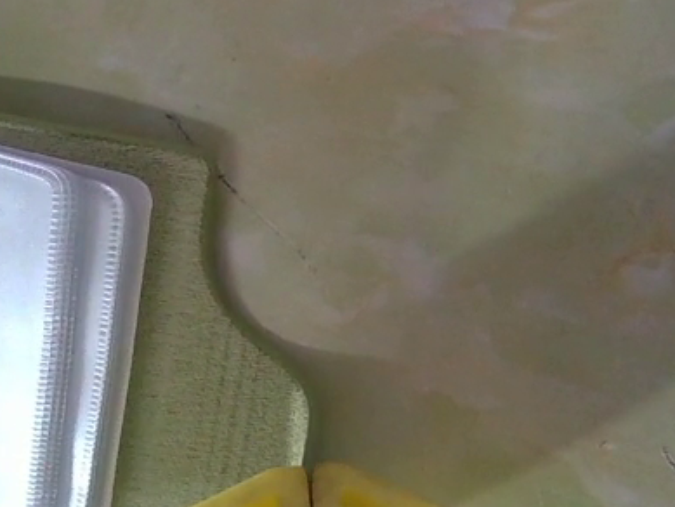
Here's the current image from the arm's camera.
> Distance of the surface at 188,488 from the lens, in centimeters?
It's 12.0 cm away.
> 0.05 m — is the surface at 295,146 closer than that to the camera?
no
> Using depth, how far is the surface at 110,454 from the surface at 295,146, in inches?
approx 2.5 in
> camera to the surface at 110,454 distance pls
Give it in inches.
I'd estimate 4.6 in.
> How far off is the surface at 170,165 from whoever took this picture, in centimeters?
Around 11.2 cm.
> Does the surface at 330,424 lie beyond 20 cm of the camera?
no
